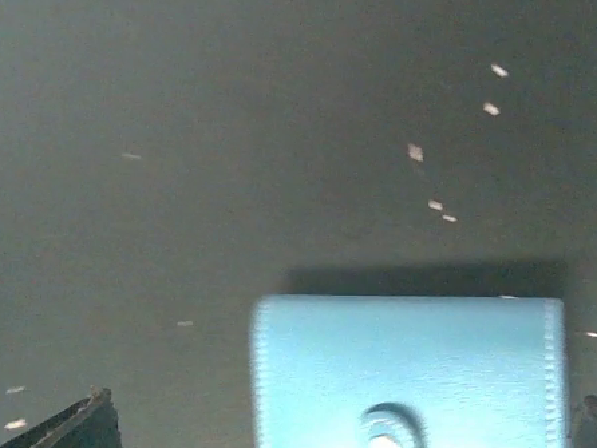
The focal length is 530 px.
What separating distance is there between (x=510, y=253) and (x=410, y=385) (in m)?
0.057

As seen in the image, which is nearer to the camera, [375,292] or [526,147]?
[526,147]

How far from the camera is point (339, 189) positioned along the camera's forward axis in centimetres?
20.8

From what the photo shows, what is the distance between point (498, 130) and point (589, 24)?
45 mm

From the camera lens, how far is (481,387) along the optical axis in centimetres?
15.9

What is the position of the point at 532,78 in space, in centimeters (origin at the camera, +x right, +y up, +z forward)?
(8.1, 5.1, 17.9)

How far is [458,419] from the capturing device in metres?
0.162

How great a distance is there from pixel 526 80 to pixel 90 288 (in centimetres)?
21.8

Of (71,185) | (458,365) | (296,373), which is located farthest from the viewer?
(71,185)

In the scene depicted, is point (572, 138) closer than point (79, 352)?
Yes

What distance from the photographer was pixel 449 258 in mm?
187

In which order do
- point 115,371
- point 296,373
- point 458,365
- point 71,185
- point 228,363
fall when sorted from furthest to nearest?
point 71,185 → point 115,371 → point 228,363 → point 296,373 → point 458,365

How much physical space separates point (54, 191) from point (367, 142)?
6.81 inches

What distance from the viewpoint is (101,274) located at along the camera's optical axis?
0.262m

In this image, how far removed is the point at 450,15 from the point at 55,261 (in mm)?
222

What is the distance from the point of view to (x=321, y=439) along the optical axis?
0.182 meters

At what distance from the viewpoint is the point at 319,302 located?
0.628 feet

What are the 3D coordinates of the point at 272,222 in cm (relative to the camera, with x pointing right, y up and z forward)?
(-1.1, 0.0, 22.1)

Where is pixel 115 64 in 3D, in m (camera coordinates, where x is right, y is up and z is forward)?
(-0.091, 0.079, 0.269)

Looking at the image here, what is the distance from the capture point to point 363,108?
0.207m

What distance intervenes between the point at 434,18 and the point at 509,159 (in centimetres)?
6.2

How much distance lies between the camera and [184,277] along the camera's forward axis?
0.784ft

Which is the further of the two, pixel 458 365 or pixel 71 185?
pixel 71 185
